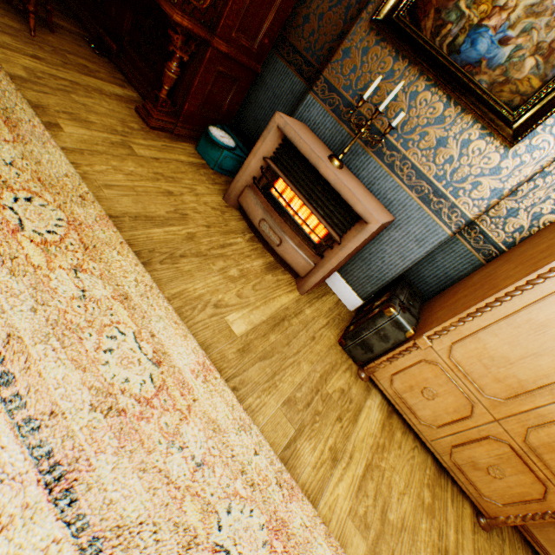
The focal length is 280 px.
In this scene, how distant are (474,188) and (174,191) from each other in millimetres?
2314

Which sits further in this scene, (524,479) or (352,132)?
(352,132)

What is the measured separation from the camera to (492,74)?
1843 mm

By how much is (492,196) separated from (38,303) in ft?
9.14

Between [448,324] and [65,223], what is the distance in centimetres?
235

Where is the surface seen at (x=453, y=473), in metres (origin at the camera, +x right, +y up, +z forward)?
(1.29, -1.44, 2.04)

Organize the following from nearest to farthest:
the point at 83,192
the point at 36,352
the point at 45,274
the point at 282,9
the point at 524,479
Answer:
1. the point at 36,352
2. the point at 45,274
3. the point at 83,192
4. the point at 524,479
5. the point at 282,9

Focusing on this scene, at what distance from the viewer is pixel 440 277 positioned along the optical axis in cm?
260

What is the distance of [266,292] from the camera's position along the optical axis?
7.15 ft

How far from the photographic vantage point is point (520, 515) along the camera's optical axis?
1.86 m

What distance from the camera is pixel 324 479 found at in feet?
4.89

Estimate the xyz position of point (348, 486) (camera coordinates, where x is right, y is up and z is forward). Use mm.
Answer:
(395, -1166, 1552)

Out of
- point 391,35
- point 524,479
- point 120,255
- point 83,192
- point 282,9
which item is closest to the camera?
point 120,255

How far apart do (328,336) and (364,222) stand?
958mm

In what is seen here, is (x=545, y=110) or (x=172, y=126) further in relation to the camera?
(x=172, y=126)

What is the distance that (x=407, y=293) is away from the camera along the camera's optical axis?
238cm

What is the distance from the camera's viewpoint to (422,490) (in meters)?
1.87

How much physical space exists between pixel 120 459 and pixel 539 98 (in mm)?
2945

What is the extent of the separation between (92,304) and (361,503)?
69.0 inches

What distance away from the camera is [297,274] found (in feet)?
8.29

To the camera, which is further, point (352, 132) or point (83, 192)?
point (352, 132)

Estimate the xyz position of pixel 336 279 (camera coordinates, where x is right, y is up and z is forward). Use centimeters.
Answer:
(59, -2, 280)

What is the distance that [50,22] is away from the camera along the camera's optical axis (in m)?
2.60
